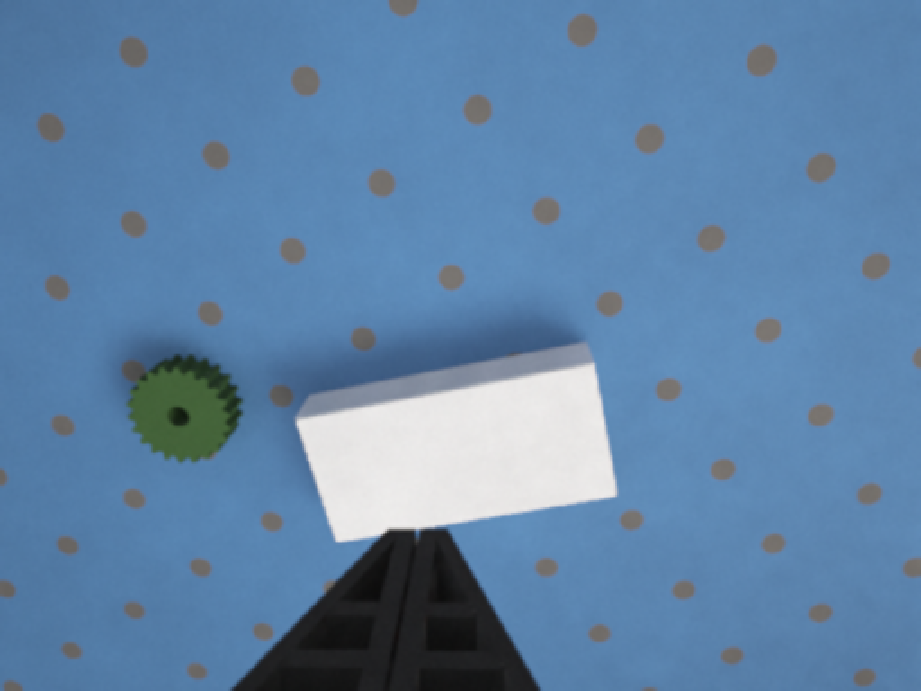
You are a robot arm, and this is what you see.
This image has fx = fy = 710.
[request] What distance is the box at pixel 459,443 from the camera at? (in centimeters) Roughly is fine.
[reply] 26 cm
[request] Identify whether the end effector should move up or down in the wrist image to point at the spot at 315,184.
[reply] Up
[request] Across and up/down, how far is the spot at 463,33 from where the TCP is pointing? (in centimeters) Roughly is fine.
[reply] 0 cm to the right / 9 cm up
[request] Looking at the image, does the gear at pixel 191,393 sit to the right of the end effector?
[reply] Nope
